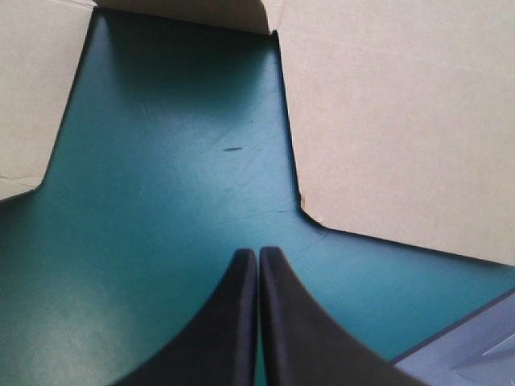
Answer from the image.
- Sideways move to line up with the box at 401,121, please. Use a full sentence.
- The off-center distance of the box at 401,121 from the gripper centerline is 0.080m right.
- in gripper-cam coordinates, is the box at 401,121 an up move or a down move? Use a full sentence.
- For pointing at the box at 401,121, the required shift in the wrist image is up.
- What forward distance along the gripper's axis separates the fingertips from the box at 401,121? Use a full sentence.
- Along the tool axis, the box at 401,121 sits beyond the tool tip by 0.112m.
